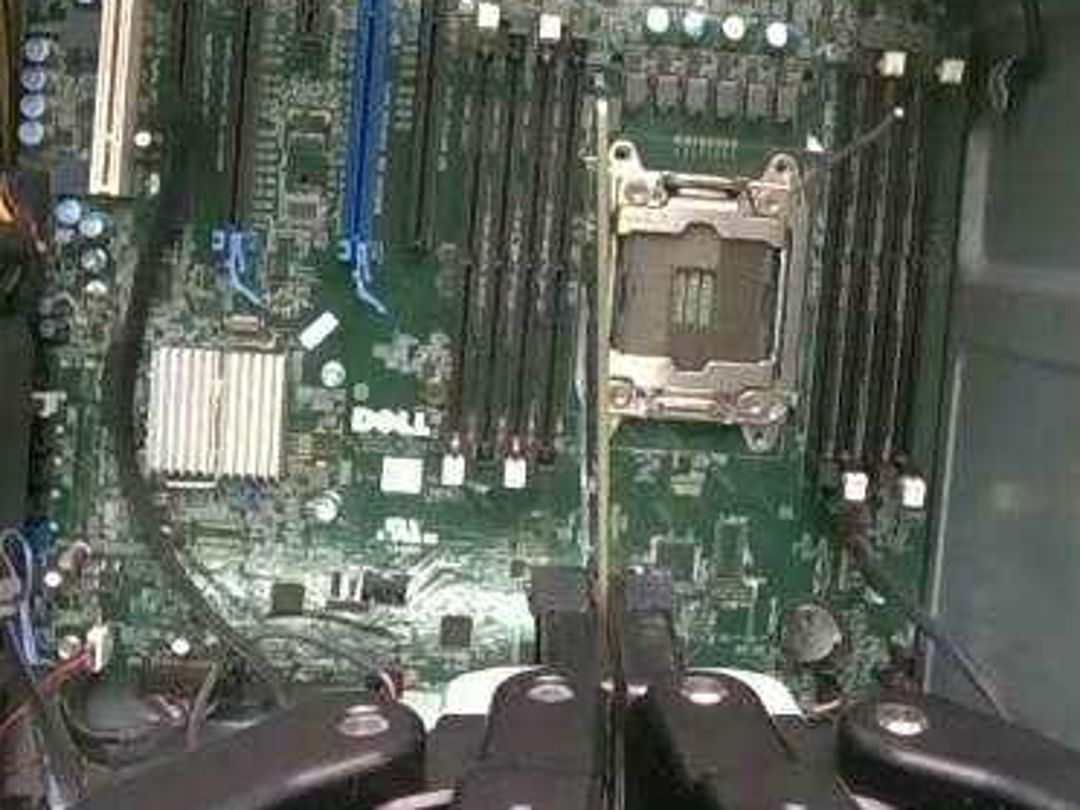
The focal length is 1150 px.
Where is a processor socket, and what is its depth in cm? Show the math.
Pixel: (712, 248)
Edge pixels: (696, 418), (709, 178)
Apparent size = √((709 - 696)² + (418 - 178)²) = 240 px
Real size ≈ 8.3 cm
Distance from the camera = focal length × real size / apparent size = 1150 × 8.3 / 240 = 39.8 cm
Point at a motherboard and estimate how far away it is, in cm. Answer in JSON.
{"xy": [474, 74], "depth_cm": 38.7}
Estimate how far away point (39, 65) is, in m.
0.378
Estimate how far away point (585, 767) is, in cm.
9.2
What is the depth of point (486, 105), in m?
0.388
